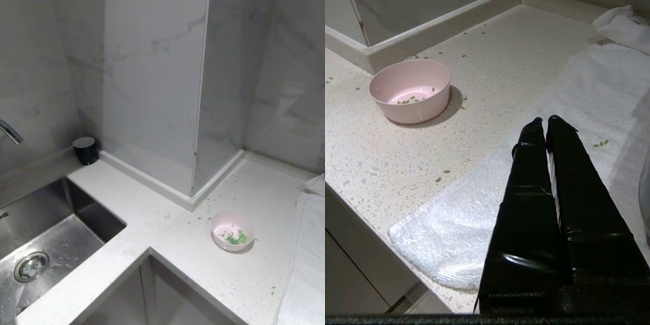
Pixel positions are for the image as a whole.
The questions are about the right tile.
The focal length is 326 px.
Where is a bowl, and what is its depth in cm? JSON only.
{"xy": [409, 90], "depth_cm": 53.4}
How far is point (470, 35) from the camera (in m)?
0.679
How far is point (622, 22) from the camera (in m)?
0.600
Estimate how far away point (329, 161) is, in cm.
43.1
